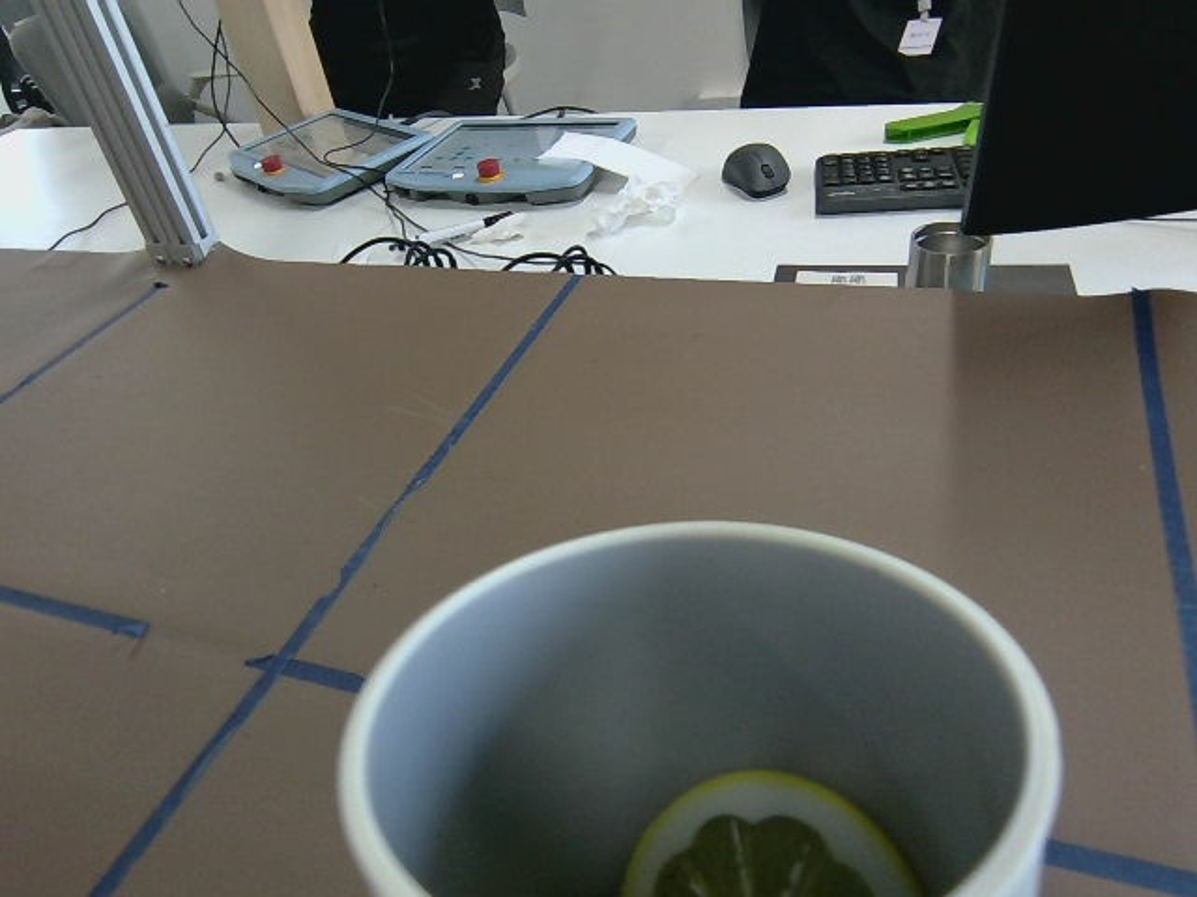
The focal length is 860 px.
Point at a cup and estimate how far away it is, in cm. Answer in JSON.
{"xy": [470, 750], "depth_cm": 12.3}
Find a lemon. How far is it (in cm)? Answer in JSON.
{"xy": [767, 847], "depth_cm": 12.3}
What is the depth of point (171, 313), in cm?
76.0
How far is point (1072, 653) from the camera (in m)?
0.367
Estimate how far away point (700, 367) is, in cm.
57.8
